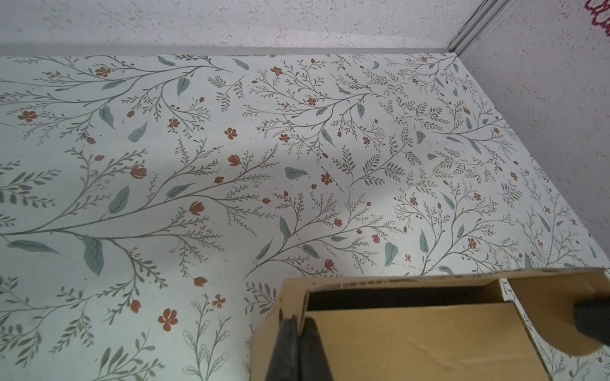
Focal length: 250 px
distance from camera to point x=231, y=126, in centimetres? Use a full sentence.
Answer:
The range from the camera to point x=231, y=126 is 33.1 centimetres.
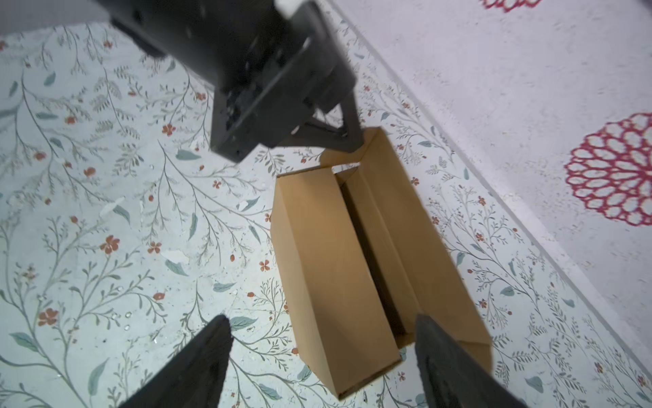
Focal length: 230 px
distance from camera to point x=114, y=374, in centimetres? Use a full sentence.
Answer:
The range from the camera to point x=114, y=374 is 22.9 centimetres.
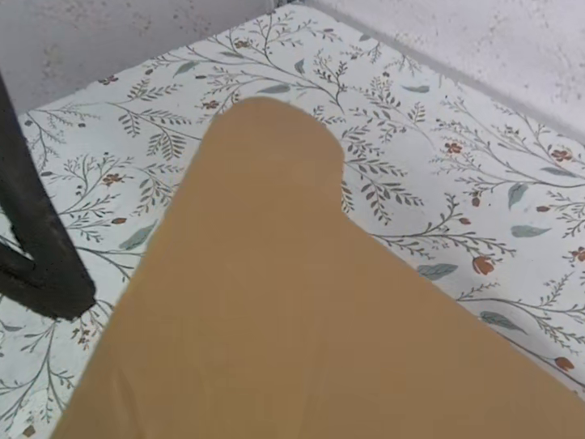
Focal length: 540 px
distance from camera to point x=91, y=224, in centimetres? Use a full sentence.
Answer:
The range from the camera to point x=91, y=224 is 43.0 centimetres.
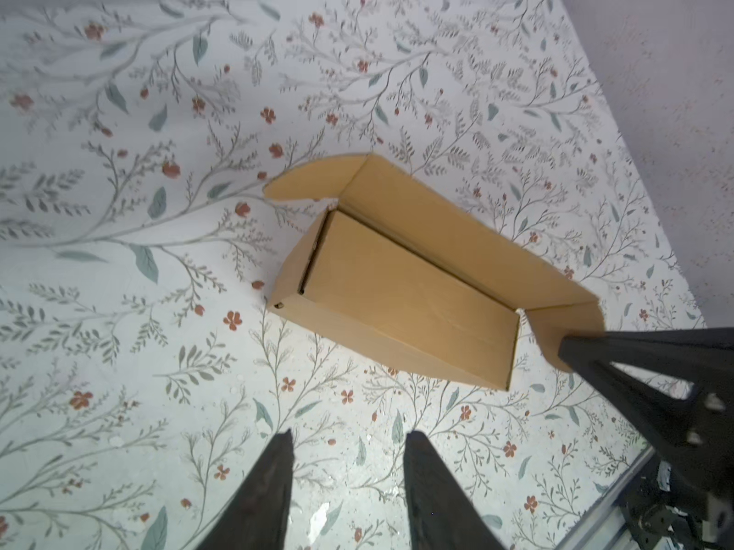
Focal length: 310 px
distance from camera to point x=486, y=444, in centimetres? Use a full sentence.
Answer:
The range from the camera to point x=486, y=444 is 36.7 centimetres.
